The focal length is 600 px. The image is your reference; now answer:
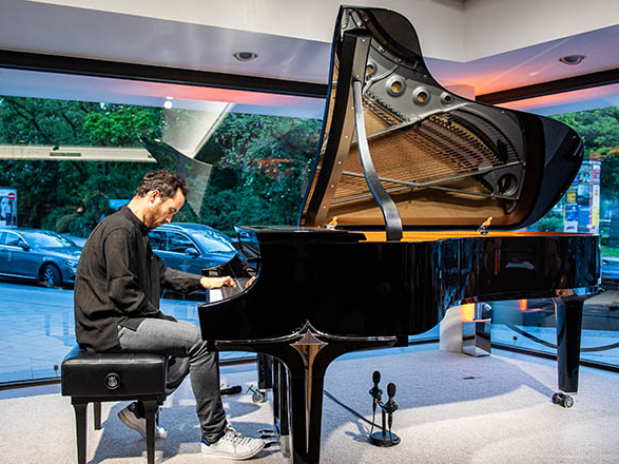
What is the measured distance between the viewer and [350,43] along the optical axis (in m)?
2.90

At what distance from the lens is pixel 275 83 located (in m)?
4.77

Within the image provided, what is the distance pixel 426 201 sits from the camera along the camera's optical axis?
362 cm

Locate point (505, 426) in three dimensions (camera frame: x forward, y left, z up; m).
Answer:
(3.35, -1.10, -1.09)

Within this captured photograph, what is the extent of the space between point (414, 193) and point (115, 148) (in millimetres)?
2200

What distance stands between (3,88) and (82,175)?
76cm

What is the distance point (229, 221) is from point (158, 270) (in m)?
1.53

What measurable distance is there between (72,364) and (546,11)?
3.53m

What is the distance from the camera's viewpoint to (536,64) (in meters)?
4.41

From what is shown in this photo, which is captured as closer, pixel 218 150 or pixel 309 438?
pixel 309 438

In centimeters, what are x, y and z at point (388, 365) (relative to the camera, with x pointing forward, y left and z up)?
(462, -61, -103)

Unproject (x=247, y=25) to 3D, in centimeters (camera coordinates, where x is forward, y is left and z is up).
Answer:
(369, 39, 128)

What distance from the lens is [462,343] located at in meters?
5.03

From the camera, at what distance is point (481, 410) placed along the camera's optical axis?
360 centimetres

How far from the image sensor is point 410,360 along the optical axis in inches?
189

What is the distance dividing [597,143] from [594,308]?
4.32 ft

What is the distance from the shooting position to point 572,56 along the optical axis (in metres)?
4.19

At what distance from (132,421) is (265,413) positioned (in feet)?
2.85

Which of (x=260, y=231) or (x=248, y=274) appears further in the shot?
(x=248, y=274)

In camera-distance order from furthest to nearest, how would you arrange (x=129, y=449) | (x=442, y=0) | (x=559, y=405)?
(x=442, y=0) > (x=559, y=405) > (x=129, y=449)

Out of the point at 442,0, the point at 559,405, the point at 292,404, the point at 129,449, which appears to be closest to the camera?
the point at 292,404

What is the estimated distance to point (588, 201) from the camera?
4826 millimetres

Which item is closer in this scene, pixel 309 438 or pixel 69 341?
pixel 309 438
